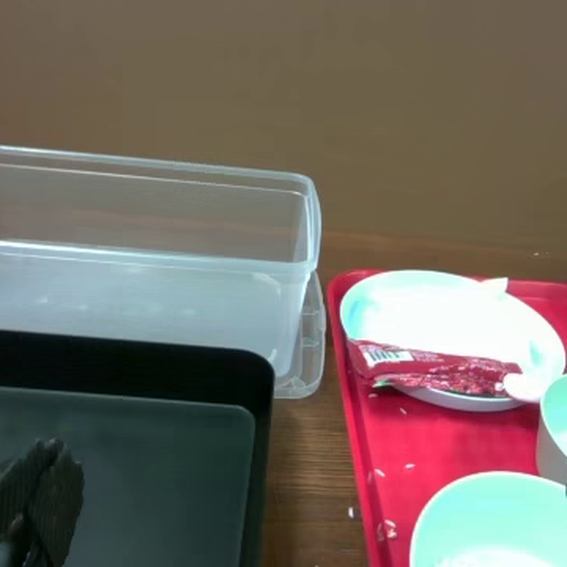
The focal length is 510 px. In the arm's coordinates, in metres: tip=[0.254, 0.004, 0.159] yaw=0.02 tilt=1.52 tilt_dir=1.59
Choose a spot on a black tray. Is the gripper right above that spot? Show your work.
Black tray: pixel (41, 426)
Spot straight below the gripper: below the image
Gap right in the image: about -0.154 m
Gap up in the image: about 0.160 m
Image right, in the arm's axes = (cos(yaw), sin(yaw)) = (cos(0.02), sin(0.02)) = (1.000, 0.020)
Image up, in the arm's axes = (-sin(yaw), cos(yaw)) = (-0.020, 1.000)
Move = gap right * image right + gap up * image up = -0.154 * (1.000, 0.020) + 0.160 * (-0.020, 1.000) = (-0.157, 0.157) m
Target = tip + move = (0.254, 0.004) + (-0.157, 0.157) = (0.097, 0.161) m
Distance to move = sqrt((-0.157)^2 + 0.157^2) = 0.222 m
Lined up (within 0.02 m)? 0.222 >= 0.02, so no
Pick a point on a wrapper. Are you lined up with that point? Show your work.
Wrapper: pixel (433, 374)
Spot straight below the gripper: below the image
Gap right in the image: about 0.091 m
Gap up in the image: about 0.212 m
Image right, in the arm's axes = (cos(yaw), sin(yaw)) = (cos(0.02), sin(0.02)) = (1.000, 0.020)
Image up, in the arm's axes = (-sin(yaw), cos(yaw)) = (-0.020, 1.000)
Move = gap right * image right + gap up * image up = 0.091 * (1.000, 0.020) + 0.212 * (-0.020, 1.000) = (0.087, 0.214) m
Target = tip + move = (0.254, 0.004) + (0.087, 0.214) = (0.341, 0.218) m
Distance to move = sqrt(0.087^2 + 0.214^2) = 0.231 m
Lined up (within 0.02 m)? 0.231 >= 0.02, so no
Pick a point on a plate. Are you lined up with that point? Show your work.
Plate: pixel (452, 315)
Spot straight below the gripper: below the image
Gap right in the image: about 0.136 m
Gap up in the image: about 0.333 m
Image right, in the arm's axes = (cos(yaw), sin(yaw)) = (cos(0.02), sin(0.02)) = (1.000, 0.020)
Image up, in the arm's axes = (-sin(yaw), cos(yaw)) = (-0.020, 1.000)
Move = gap right * image right + gap up * image up = 0.136 * (1.000, 0.020) + 0.333 * (-0.020, 1.000) = (0.129, 0.336) m
Target = tip + move = (0.254, 0.004) + (0.129, 0.336) = (0.383, 0.340) m
Distance to move = sqrt(0.129^2 + 0.336^2) = 0.360 m
Lined up (within 0.02 m)? 0.360 >= 0.02, so no
